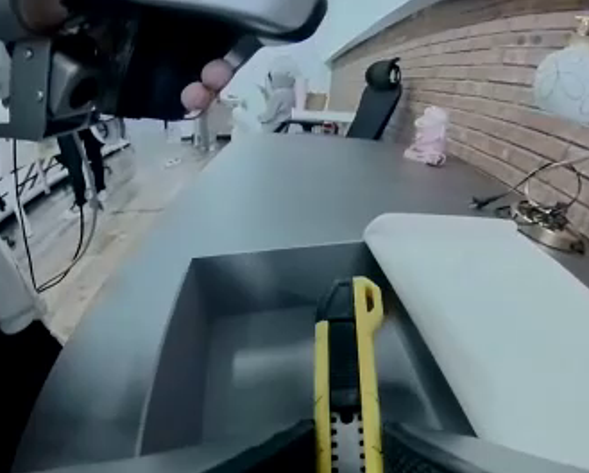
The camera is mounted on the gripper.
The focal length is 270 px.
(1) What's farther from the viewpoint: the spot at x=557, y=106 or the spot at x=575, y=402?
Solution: The spot at x=557, y=106
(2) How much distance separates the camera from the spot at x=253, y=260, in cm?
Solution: 18.4 cm
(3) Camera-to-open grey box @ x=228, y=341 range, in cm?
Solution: 18.5 cm
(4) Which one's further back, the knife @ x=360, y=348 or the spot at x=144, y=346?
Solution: The spot at x=144, y=346
